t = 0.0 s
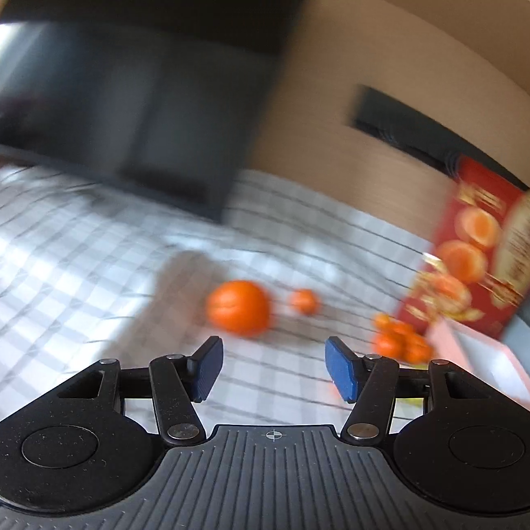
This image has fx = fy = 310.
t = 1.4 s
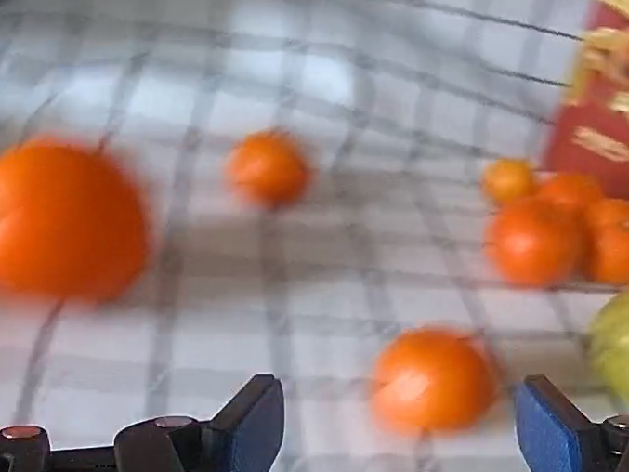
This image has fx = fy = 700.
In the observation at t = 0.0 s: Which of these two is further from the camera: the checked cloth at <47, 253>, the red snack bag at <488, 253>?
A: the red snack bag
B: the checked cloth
A: the red snack bag
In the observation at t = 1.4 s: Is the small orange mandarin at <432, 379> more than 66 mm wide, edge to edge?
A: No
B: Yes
A: No
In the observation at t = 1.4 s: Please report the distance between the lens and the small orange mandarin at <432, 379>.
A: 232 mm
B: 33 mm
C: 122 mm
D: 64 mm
A: 232 mm
